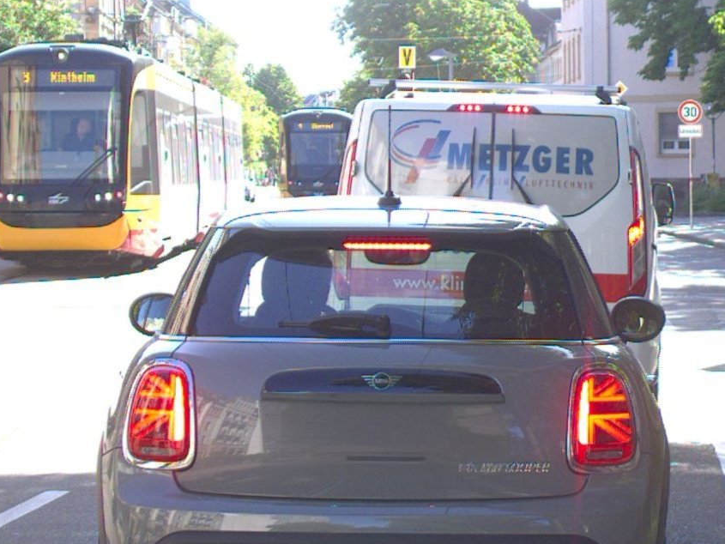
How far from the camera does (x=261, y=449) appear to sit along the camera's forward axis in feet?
27.5

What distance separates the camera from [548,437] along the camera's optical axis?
27.4 feet

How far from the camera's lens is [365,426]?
835 cm

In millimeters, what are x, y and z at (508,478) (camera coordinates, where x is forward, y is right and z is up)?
(8324, 414, -579)

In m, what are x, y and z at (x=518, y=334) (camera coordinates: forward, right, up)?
(8.61, 0.46, -0.18)

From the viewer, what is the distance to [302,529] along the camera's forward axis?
8252 mm

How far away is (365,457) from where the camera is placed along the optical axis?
8305 mm

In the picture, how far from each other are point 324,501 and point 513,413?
59 centimetres

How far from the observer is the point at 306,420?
8.39 m

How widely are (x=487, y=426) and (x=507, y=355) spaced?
0.21m

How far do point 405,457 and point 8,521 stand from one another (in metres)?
4.87

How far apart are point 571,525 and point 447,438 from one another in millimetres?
430

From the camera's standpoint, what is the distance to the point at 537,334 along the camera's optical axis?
8.53 meters

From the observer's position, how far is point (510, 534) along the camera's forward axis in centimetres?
825

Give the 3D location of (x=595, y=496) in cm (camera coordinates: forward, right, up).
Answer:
(833, 66, -63)

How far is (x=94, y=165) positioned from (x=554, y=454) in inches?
1410

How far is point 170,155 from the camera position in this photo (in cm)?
4458
